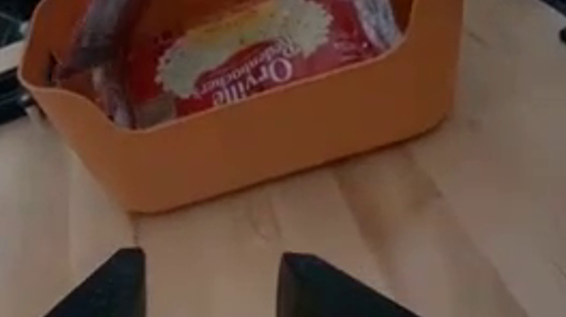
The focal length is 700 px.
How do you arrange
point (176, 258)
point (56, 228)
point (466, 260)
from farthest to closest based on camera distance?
point (56, 228), point (176, 258), point (466, 260)

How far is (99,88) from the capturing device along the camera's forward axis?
43.3 cm

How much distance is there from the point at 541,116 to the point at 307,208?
0.15m

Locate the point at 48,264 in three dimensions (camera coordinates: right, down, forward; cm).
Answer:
(-15.6, 7.1, 44.4)

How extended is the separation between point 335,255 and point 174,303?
0.09m

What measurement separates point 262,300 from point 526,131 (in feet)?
0.62

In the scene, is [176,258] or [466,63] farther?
[466,63]

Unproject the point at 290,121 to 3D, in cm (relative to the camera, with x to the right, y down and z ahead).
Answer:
(0.3, -2.2, 41.5)

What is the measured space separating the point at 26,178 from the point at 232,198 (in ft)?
0.62

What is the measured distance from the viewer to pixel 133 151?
15.88 inches

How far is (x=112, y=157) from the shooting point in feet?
1.33

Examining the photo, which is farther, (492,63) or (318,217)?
(492,63)

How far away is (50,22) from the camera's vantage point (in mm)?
467

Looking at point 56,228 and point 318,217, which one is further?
point 56,228

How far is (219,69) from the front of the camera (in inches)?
17.41

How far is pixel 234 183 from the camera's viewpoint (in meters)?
0.44

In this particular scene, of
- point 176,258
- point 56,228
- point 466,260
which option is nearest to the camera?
point 466,260

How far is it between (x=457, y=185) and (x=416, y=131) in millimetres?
49

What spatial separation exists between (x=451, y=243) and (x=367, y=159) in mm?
90

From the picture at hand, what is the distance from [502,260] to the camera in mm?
367

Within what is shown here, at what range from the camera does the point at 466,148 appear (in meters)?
0.44

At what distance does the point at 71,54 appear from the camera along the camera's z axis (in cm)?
43.1

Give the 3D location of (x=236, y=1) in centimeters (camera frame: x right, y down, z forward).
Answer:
(-3.3, -10.8, 47.8)
